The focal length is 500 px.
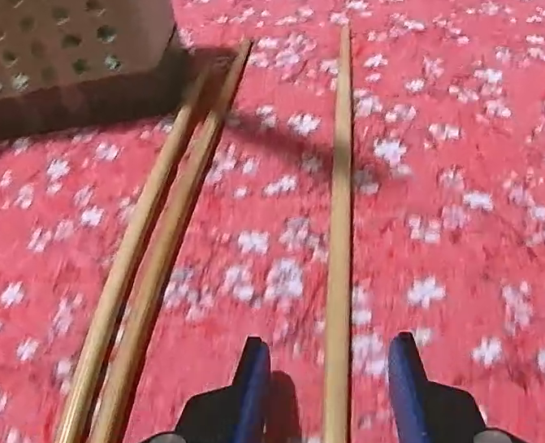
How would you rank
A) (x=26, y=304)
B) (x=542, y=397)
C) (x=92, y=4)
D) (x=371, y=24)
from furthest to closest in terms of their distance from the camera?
(x=371, y=24)
(x=92, y=4)
(x=26, y=304)
(x=542, y=397)

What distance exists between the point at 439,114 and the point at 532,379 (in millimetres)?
118

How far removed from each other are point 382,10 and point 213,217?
0.556ft

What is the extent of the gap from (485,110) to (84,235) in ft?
0.562

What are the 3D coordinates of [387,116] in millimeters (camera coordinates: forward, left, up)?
(202, -47, 44)

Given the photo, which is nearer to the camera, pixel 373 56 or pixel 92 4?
pixel 92 4

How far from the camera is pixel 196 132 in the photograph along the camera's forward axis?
211 mm

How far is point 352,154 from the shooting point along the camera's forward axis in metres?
0.189

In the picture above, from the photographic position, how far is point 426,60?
0.742 ft

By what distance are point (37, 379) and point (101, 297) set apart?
0.035m

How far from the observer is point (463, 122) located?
0.193 m

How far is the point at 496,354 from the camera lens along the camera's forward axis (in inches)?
4.99

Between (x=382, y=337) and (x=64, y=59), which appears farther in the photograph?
(x=64, y=59)

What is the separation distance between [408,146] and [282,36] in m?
0.109

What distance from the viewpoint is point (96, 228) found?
0.183 meters

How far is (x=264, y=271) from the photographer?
0.521ft

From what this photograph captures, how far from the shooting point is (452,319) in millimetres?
137

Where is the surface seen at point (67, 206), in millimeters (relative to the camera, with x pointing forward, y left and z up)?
(194, 85, 6)

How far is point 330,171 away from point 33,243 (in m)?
0.120

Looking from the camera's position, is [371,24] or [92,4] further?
[371,24]

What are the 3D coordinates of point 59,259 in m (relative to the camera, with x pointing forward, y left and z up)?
(0.176, 0.080, -0.014)

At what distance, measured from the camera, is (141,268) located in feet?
0.547

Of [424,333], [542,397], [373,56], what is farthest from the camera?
[373,56]
